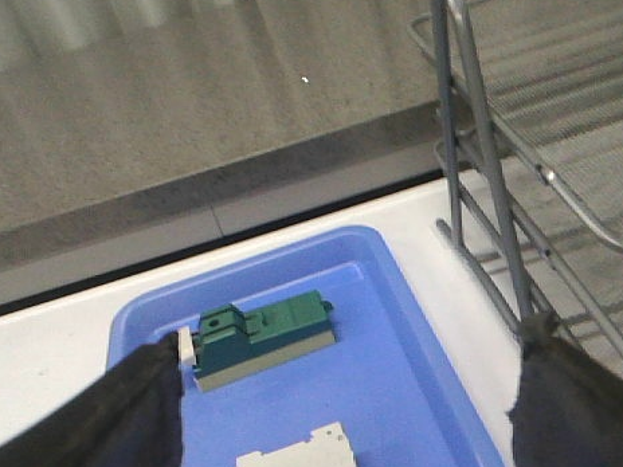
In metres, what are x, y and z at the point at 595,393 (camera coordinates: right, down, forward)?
(0.038, 0.022, 0.087)

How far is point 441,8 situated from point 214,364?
1.042 feet

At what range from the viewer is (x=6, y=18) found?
116.3 cm

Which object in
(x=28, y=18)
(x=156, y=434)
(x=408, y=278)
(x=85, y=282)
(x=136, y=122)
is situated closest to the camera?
(x=156, y=434)

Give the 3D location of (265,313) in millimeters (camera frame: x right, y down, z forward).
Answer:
(-39, 67, 555)

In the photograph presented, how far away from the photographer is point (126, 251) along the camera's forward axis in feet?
2.345

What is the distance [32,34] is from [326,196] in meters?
0.758

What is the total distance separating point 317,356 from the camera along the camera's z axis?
0.541 meters

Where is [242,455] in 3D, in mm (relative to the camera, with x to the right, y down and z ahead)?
(-45, 145, 436)

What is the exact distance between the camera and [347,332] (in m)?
0.555

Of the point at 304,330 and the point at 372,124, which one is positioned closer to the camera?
the point at 304,330

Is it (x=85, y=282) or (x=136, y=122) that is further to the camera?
(x=136, y=122)

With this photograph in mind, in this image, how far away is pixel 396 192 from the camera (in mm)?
725

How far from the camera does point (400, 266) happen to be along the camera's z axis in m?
0.613

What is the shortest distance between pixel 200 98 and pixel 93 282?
0.269 meters

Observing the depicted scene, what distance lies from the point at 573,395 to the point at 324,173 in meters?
0.611

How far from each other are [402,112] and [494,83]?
164 mm

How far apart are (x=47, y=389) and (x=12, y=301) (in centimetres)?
16.1

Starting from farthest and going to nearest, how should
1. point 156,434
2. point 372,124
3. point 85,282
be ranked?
point 85,282, point 372,124, point 156,434

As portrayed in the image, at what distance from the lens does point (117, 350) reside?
0.576 metres

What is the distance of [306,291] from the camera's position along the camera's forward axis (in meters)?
0.567

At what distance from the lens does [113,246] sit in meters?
0.708

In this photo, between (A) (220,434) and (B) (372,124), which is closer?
(A) (220,434)
